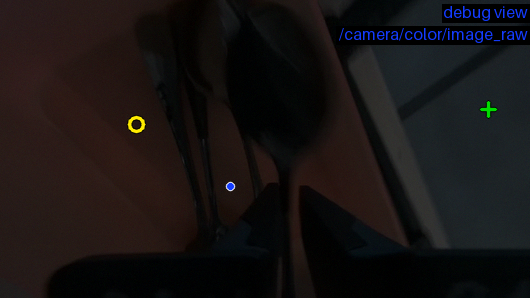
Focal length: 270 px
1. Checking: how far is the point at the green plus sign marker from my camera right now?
About 1344mm.
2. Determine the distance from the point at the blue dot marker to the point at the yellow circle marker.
About 66mm.
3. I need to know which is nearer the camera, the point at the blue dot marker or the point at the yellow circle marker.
The point at the yellow circle marker.
